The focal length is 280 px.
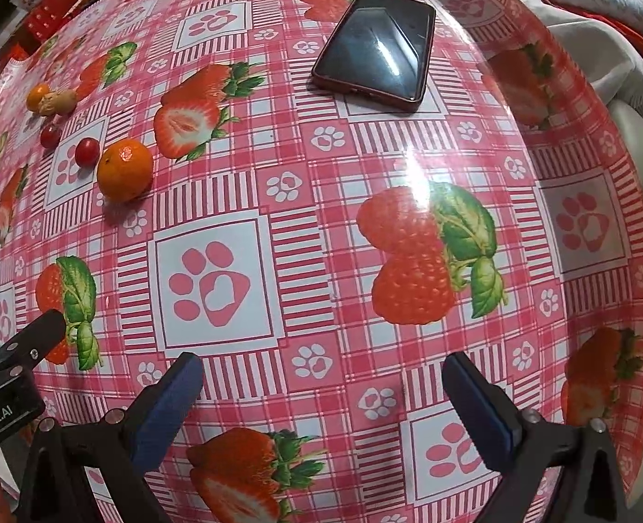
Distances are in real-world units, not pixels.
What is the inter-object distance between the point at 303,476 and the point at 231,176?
0.179m

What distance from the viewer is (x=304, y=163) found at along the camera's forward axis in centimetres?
15.8

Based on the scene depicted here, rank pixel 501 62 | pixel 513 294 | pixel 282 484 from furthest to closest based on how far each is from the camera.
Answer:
pixel 501 62 > pixel 513 294 > pixel 282 484

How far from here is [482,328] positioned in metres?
0.143

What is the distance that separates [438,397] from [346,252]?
9.7 centimetres

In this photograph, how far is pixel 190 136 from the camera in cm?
16.0

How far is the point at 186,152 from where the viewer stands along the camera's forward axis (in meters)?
0.158

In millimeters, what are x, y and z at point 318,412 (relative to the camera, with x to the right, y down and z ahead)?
(-1, 79, 135)

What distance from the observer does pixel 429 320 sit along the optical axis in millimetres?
143

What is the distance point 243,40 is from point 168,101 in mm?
82

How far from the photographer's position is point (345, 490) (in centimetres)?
12.6

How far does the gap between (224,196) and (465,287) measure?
14.6cm

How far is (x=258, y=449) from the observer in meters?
0.129

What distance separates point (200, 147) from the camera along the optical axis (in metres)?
0.158

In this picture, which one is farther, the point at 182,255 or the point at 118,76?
the point at 118,76

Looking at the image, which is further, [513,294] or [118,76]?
[118,76]

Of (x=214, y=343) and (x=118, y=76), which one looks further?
(x=118, y=76)

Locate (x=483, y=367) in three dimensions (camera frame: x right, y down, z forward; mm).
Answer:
(96, 62, 139)

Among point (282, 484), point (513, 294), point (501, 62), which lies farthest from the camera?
point (501, 62)

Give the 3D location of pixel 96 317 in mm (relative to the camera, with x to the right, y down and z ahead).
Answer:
(-149, 35, 141)

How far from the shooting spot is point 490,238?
151 millimetres

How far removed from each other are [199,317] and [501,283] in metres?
0.177

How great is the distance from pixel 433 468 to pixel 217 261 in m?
0.177
